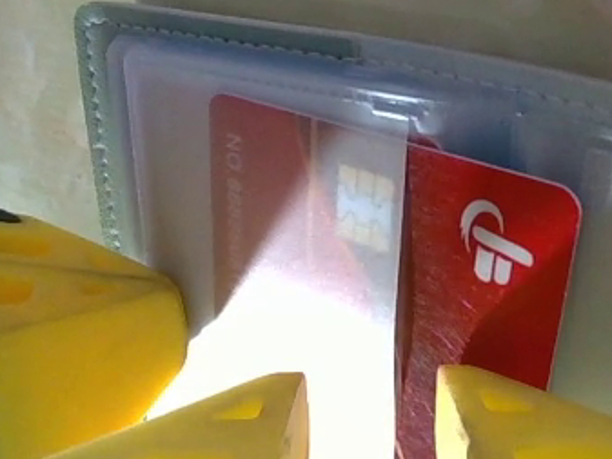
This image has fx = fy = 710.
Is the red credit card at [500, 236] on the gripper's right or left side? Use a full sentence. Relative to my fingers, the red credit card at [500, 236] is on my right.
